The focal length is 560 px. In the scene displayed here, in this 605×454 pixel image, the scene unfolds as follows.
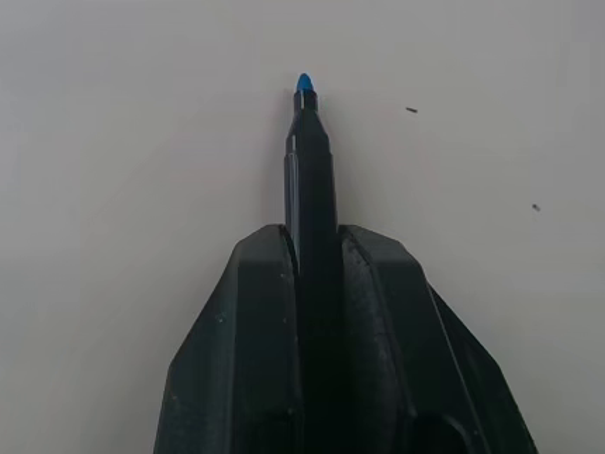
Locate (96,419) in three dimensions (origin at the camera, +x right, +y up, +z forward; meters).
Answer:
(-0.031, -0.029, 0.082)

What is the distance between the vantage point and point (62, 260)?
95 millimetres

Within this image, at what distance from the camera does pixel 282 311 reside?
69 millimetres

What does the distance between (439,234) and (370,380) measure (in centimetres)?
4.4

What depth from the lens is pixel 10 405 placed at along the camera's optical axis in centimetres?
8.2

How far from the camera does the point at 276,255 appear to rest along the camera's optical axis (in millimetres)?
80

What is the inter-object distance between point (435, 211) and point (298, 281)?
0.113 ft

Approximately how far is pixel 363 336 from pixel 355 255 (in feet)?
0.047

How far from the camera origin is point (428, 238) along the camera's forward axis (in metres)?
0.105

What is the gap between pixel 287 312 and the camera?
2.71 inches

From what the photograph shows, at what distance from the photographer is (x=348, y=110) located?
0.387ft

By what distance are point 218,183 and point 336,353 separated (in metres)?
0.042

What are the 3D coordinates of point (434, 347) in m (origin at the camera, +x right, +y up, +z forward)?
(0.015, -0.014, 0.066)

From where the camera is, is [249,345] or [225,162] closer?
[249,345]

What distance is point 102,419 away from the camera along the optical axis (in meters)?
0.082

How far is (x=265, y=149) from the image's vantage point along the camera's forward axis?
111 mm

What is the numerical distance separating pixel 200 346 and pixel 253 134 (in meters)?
0.056

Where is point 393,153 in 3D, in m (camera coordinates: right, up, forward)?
(0.018, 0.015, 0.113)

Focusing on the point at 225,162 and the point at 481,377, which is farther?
the point at 225,162
